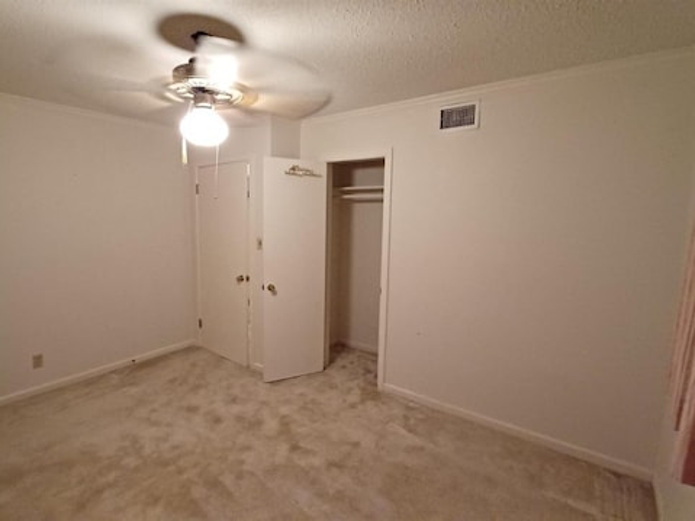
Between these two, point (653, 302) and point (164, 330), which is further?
point (164, 330)

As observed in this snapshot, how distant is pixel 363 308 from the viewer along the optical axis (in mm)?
4194

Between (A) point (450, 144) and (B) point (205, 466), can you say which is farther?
(A) point (450, 144)

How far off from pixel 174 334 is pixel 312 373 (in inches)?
64.6

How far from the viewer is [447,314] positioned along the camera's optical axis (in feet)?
9.27

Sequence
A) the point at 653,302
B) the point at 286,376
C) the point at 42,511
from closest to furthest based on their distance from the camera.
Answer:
the point at 42,511 < the point at 653,302 < the point at 286,376

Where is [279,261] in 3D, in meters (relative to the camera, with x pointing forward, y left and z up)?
(3.19, 0.63, -0.01)

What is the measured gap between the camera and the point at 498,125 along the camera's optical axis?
2526 millimetres

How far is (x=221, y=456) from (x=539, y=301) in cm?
230

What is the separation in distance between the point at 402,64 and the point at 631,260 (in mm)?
1758

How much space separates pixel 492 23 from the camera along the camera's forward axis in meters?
1.71

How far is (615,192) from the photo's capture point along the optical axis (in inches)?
86.9

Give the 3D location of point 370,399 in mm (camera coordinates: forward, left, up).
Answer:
(3017, -180, -1166)

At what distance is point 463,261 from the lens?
8.92ft

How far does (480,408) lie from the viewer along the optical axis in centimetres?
274

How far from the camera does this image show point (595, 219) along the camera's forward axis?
2.27 metres

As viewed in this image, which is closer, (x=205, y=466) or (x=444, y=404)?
(x=205, y=466)

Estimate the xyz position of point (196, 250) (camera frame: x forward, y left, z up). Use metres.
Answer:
(3.93, 1.72, 0.11)

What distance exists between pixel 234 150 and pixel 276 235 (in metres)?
1.08

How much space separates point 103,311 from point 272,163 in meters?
2.13

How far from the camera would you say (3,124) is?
2.55 meters

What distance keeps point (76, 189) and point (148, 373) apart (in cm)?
180

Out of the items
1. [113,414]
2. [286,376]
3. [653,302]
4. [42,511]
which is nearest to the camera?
[42,511]
